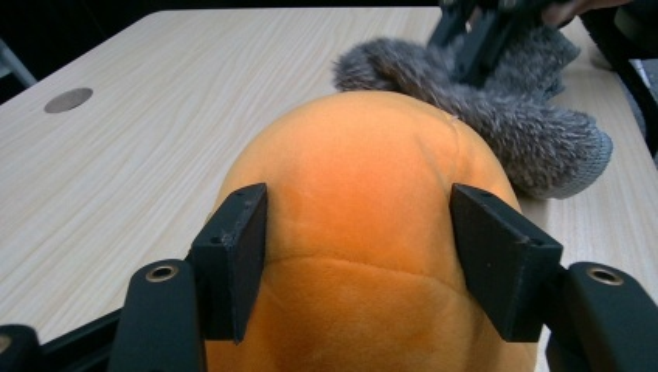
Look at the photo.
Between the point at x=216, y=127 and the point at x=238, y=72, the nearer to the camera turns out to be the point at x=216, y=127.
Looking through the camera, the point at x=118, y=231 is about 22.7 centimeters away.
From where the picture was taken, the point at x=168, y=327 is about 5.1 centimeters away.
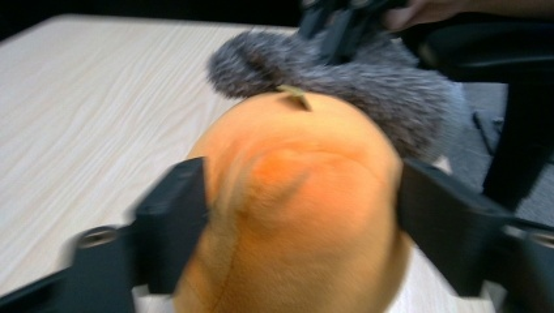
Between the point at x=473, y=141 and the point at x=101, y=81, the nearer to the camera turns out to be the point at x=101, y=81.
Looking through the camera, the point at x=34, y=44 is about 42.6 centimeters away.
From where the picture was taken, the point at x=130, y=101 is about 31.3 centimeters away.
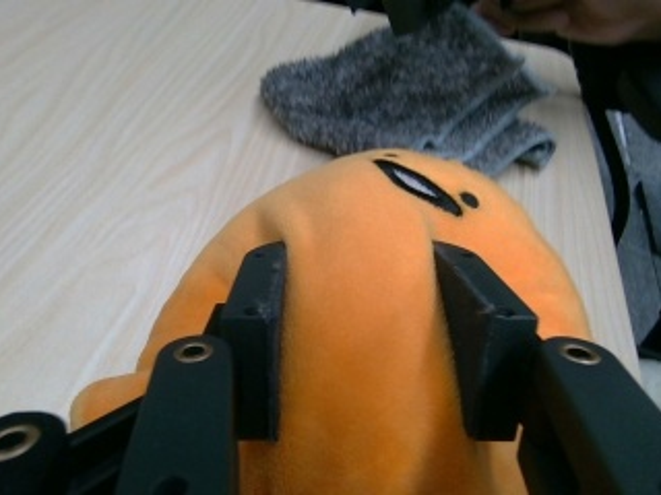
Between the point at x=242, y=79 and the point at x=302, y=279, the nearer to the camera turns out to be the point at x=302, y=279.
Looking through the camera, the point at x=571, y=262 is about 24.3 centimeters away.
From where the picture was taken, the point at x=253, y=196 is about 25.0 centimeters away.
